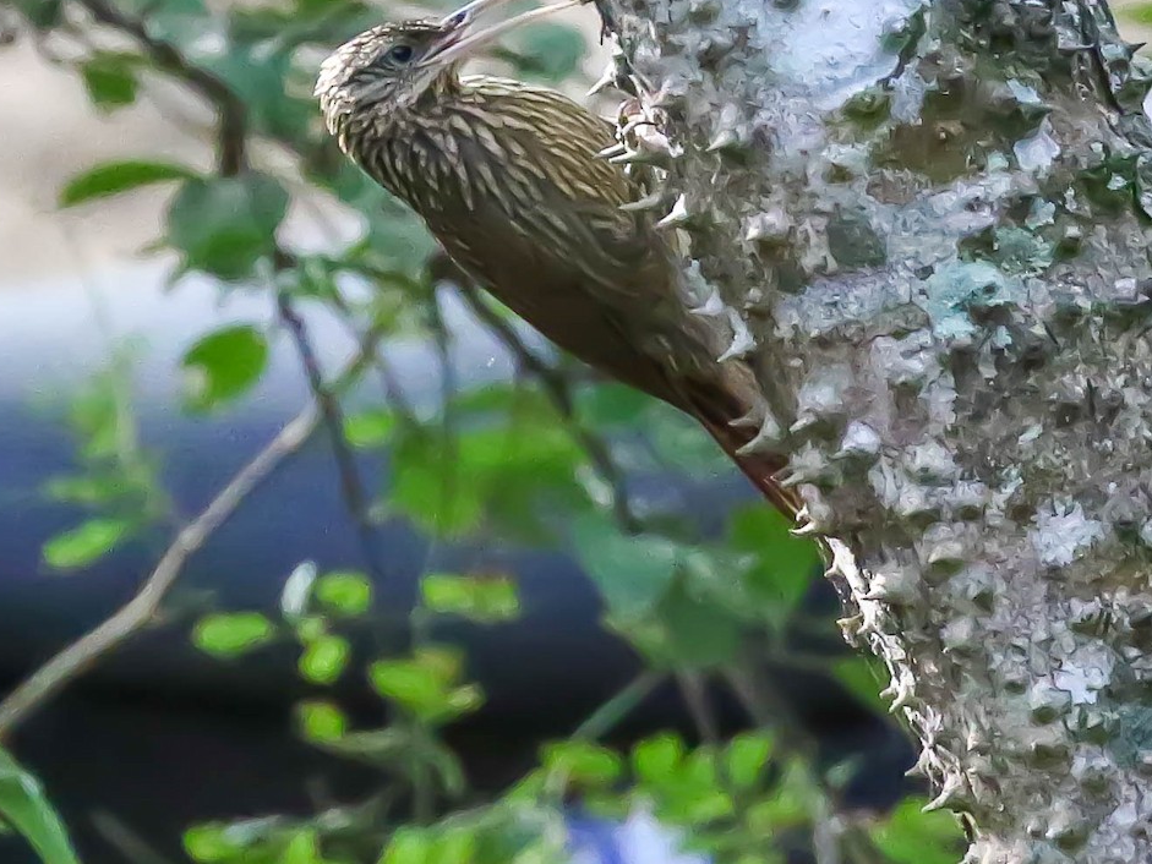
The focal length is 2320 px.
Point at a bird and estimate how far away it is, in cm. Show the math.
Location: (540, 214)
Endpoints: (369, 33), (796, 518)
Apparent size = sqrt((796 - 369)^2 + (518 - 33)^2) = 646 px
True size ≈ 16.6 cm
Depth = focal length * true size / apparent size = 2320 * 16.6 / 646 = 59.6 cm
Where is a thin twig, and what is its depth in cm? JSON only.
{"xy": [165, 567], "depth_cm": 66.2}
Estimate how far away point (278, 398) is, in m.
0.812
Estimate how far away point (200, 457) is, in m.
0.802
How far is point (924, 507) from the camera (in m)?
0.402
